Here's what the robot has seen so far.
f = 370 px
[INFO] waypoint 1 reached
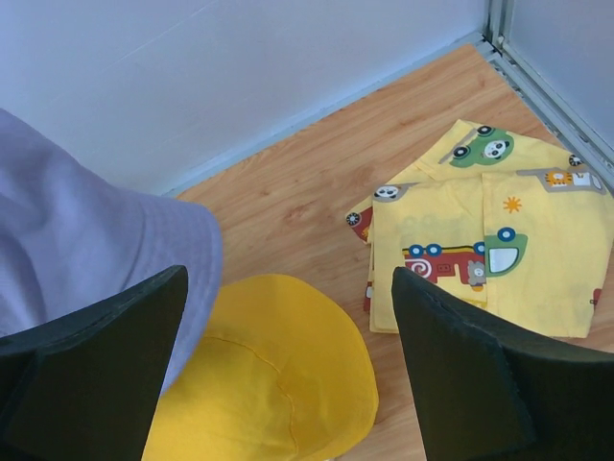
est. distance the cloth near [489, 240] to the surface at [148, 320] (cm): 42.4
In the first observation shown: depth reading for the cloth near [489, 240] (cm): 44.2
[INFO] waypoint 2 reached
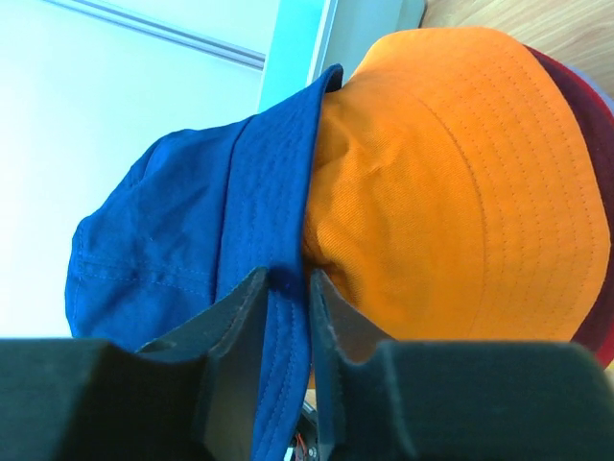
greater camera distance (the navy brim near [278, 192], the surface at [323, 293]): navy brim near [278, 192]
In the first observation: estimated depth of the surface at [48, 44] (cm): 44.8
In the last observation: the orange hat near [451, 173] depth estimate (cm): 16.2
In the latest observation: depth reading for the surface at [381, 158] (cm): 15.5
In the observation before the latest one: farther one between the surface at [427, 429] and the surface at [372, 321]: surface at [372, 321]
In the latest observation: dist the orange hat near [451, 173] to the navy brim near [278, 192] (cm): 7.7
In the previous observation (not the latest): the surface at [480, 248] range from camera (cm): 44.7
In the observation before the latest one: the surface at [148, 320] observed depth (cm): 11.4
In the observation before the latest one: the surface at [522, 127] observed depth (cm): 50.5
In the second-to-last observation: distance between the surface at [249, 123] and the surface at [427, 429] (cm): 60.2
